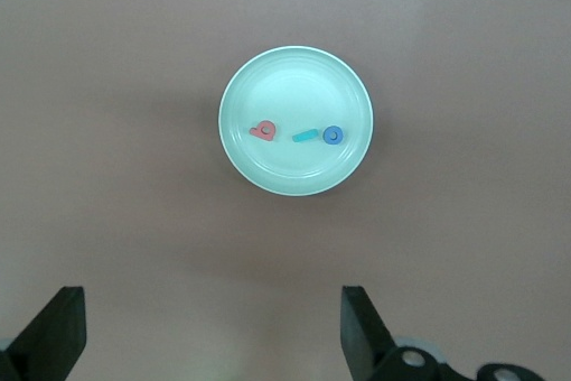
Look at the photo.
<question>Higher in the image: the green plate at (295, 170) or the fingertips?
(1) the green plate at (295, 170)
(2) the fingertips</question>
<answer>(1)</answer>
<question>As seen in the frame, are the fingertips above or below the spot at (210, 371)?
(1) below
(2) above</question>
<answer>(2)</answer>
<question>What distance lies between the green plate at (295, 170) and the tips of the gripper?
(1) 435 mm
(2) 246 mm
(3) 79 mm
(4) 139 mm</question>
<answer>(1)</answer>
